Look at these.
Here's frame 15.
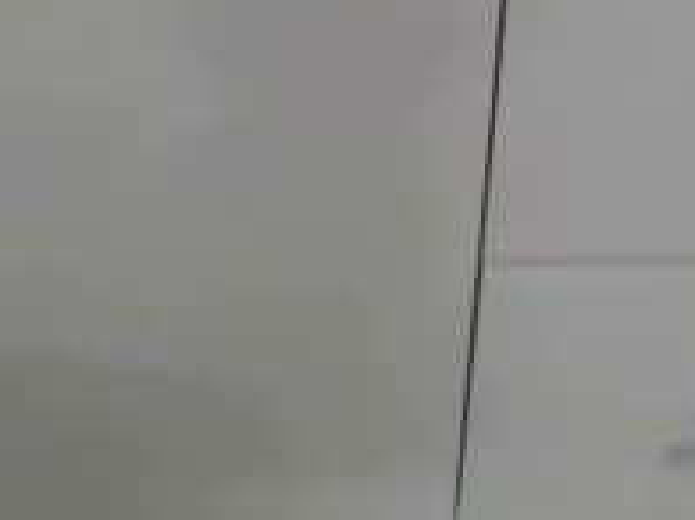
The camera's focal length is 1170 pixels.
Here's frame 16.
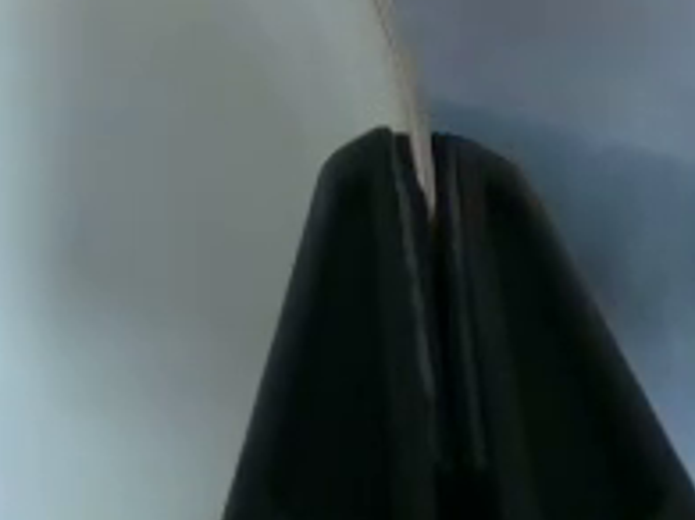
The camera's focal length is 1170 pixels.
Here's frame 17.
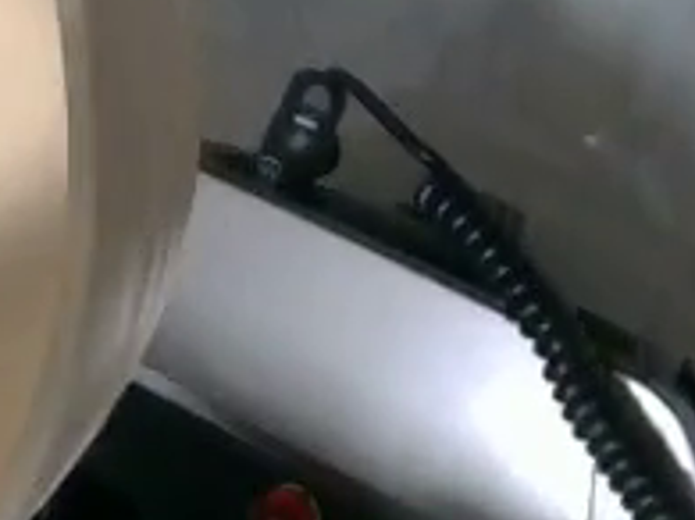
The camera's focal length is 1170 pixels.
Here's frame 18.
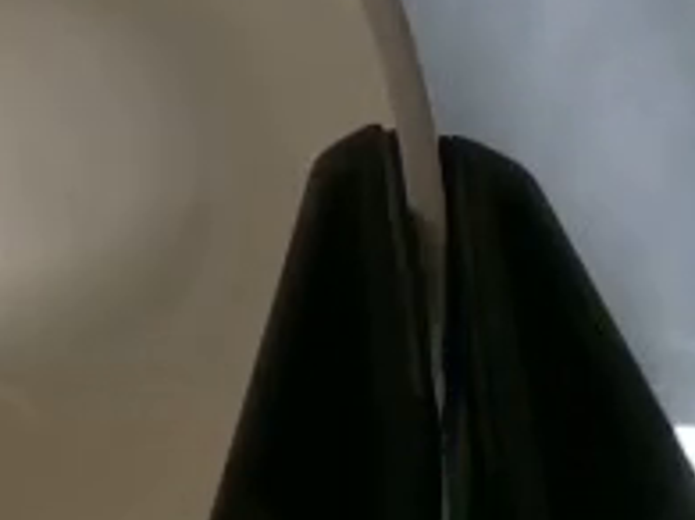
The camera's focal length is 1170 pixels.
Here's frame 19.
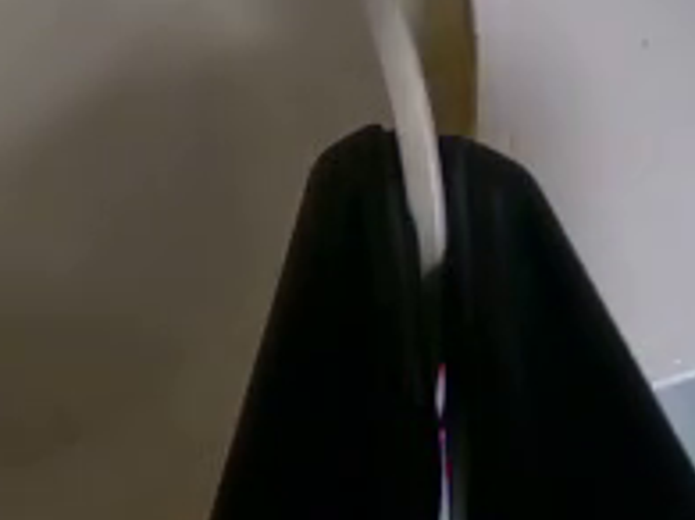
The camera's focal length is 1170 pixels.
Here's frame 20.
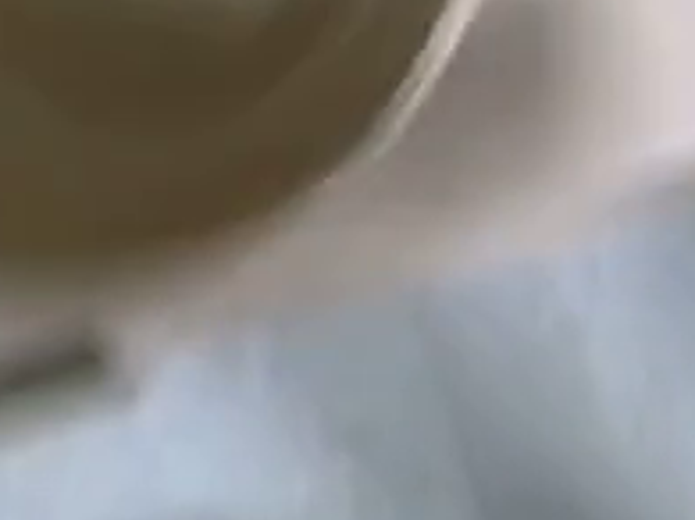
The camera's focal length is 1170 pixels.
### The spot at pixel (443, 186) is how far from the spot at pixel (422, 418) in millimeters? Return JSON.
{"result_mm": 440}

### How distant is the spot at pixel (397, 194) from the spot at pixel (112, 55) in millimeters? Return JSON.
{"result_mm": 69}

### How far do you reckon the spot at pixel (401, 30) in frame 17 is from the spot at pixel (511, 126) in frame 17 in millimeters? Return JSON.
{"result_mm": 84}

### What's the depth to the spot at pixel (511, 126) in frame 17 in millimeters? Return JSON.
{"result_mm": 663}

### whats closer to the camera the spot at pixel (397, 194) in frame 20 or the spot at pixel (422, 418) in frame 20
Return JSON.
{"result": "spot at pixel (397, 194) in frame 20"}

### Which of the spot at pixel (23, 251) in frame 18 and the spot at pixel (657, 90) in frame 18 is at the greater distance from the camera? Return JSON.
{"result": "spot at pixel (657, 90) in frame 18"}

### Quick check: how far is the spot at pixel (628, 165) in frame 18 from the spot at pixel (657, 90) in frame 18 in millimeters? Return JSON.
{"result_mm": 41}

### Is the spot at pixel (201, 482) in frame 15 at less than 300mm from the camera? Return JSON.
{"result": false}

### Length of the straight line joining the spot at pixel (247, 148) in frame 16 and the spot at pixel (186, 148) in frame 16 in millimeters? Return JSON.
{"result_mm": 9}

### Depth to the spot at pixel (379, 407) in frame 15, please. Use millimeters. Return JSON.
{"result_mm": 587}

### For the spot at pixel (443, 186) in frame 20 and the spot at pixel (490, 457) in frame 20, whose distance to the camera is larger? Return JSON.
{"result": "spot at pixel (490, 457) in frame 20"}

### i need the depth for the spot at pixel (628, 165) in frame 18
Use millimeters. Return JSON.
{"result_mm": 608}

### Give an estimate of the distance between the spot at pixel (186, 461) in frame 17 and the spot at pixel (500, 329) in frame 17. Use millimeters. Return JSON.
{"result_mm": 160}

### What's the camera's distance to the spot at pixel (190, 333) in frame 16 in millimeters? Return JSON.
{"result_mm": 159}

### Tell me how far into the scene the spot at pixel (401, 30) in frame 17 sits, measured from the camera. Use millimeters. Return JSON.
{"result_mm": 669}

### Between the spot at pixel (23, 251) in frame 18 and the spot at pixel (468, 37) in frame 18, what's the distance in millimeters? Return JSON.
{"result_mm": 455}

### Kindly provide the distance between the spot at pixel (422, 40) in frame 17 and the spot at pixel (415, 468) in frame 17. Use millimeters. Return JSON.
{"result_mm": 290}

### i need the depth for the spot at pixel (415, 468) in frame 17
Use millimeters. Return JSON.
{"result_mm": 465}

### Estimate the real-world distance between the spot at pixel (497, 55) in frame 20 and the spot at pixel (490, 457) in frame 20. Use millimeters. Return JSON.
{"result_mm": 450}

